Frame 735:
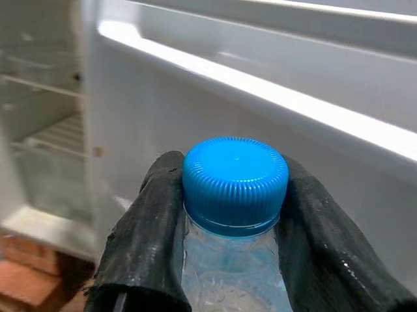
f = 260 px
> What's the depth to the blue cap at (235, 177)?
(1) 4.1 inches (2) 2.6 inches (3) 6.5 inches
2
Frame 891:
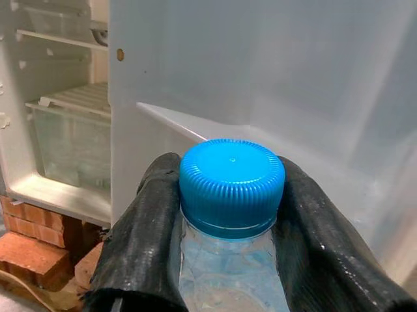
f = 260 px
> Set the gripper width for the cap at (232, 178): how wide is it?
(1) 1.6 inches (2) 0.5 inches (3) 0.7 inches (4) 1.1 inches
4
